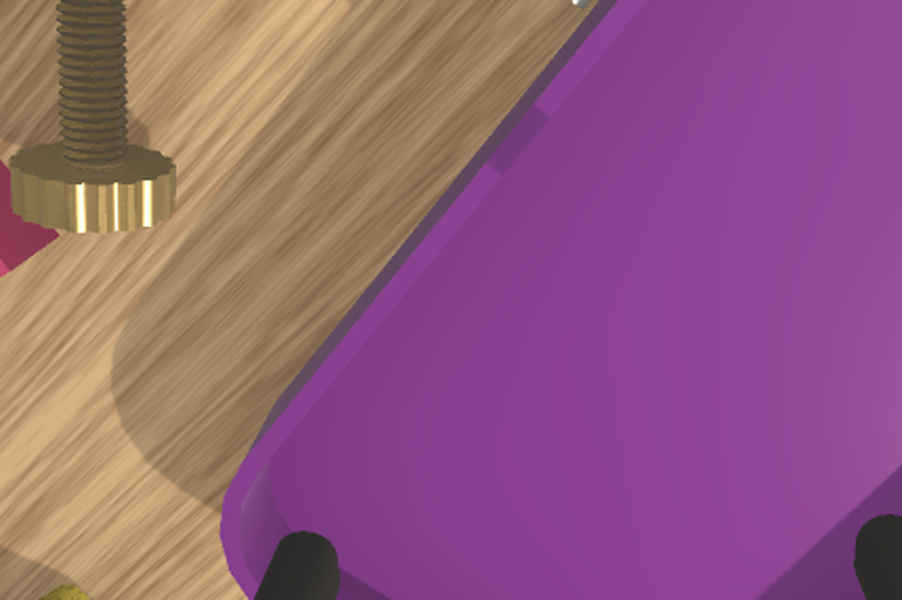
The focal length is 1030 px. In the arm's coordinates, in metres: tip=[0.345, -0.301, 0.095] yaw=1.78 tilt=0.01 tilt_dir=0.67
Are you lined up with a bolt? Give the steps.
Bolt: pixel (93, 105)
Where the gripper would land: (588, 355)
Error right in the picture ≈ -0.089 m
Error up in the picture ≈ 0.061 m
Picture right, in the arm's axes = (cos(yaw), sin(yaw)) = (cos(1.78), sin(1.78)) = (-0.208, 0.978)
Picture up, in the arm's axes = (-sin(yaw), cos(yaw)) = (-0.978, -0.208)
Move = error right · picture right + error up · picture up = -0.089 · (-0.208, 0.978) + 0.061 · (-0.978, -0.208) = (-0.041, -0.100) m
Target = tip + move = (0.345, -0.301) + (-0.041, -0.100) = (0.304, -0.401) m
Length of the move = √((-0.041)² + (-0.100)²) = 0.108 m
Lined up (within 0.02 m)? 0.108 ≥ 0.02, so no
